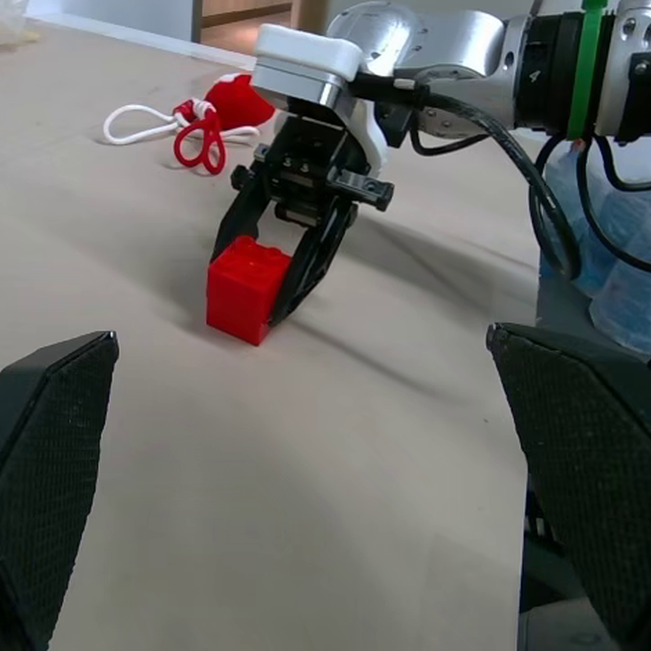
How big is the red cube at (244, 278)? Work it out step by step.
Actual size ≈ 4.6 cm
Opposite edges: (227, 333), (256, 243)
Size in pixels = √((256 - 227)² + (333 - 243)²) = 95 px
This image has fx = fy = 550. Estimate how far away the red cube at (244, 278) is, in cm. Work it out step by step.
Depth = focal length × actual size / size in pixels = 550 × 4.6 / 95 = 26.6 cm
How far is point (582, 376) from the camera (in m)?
0.074
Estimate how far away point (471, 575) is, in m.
0.184
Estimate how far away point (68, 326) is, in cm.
26.4
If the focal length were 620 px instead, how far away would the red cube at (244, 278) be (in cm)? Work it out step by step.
Depth = focal length × actual size / size in pixels = 620 × 4.6 / 95 = 30.0 cm
